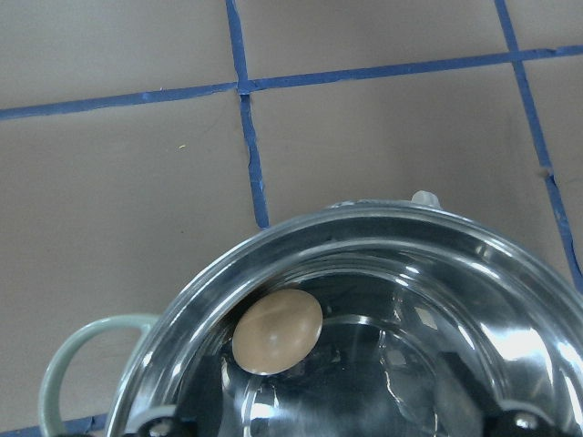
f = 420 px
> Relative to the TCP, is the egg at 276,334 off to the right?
no
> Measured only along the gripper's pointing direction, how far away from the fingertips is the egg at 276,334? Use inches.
3 inches
